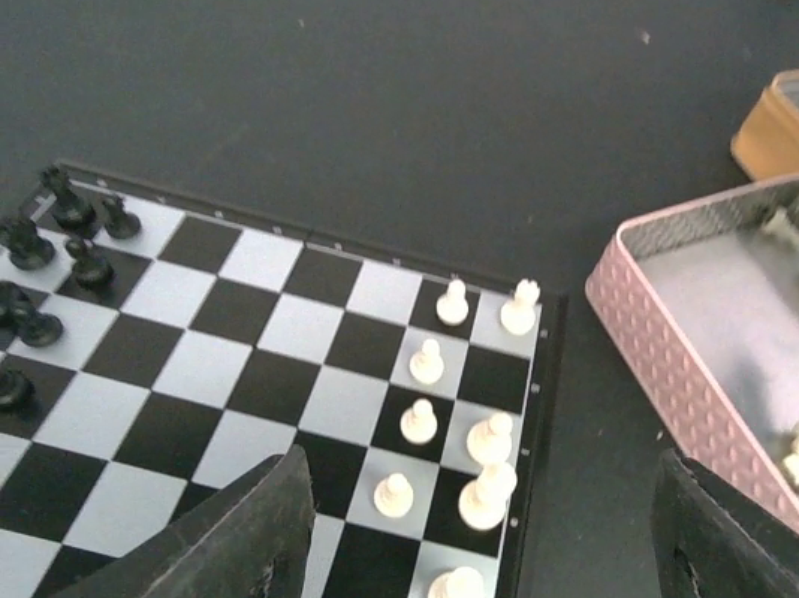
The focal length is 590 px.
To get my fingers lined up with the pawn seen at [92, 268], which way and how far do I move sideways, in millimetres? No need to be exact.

183 mm to the left

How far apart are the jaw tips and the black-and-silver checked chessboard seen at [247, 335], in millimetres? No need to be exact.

207 mm

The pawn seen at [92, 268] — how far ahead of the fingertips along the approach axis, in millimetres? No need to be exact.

172 mm

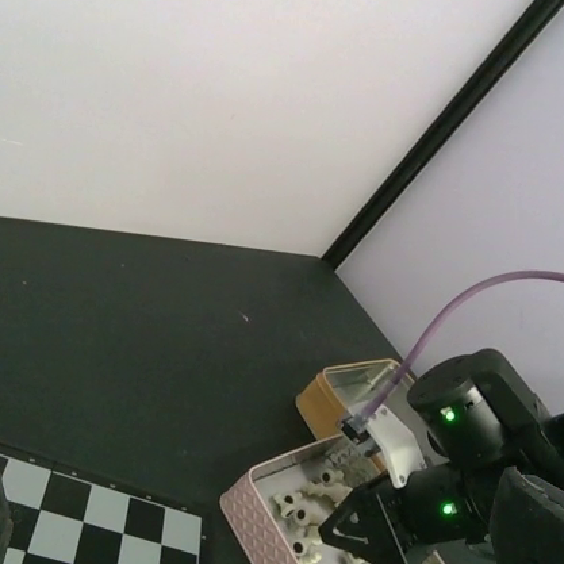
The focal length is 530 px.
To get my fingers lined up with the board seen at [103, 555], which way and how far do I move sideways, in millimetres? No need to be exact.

107 mm to the left

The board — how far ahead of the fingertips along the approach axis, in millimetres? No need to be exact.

193 mm

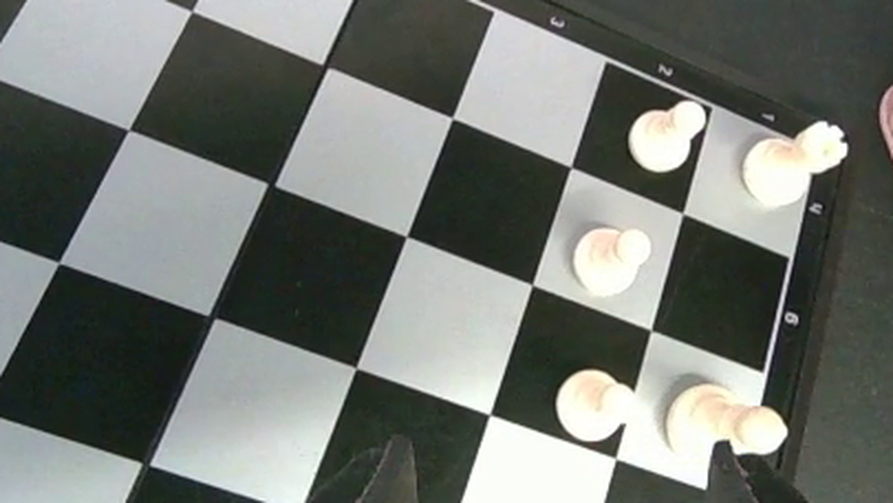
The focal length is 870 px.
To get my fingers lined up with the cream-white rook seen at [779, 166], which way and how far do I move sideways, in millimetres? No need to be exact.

54 mm to the right

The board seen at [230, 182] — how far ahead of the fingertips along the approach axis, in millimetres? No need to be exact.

101 mm

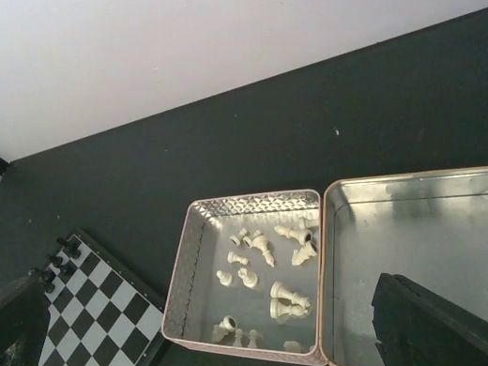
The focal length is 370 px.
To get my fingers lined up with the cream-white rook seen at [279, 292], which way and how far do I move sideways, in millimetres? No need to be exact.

79 mm to the right

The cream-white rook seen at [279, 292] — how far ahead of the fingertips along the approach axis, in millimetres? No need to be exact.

225 mm

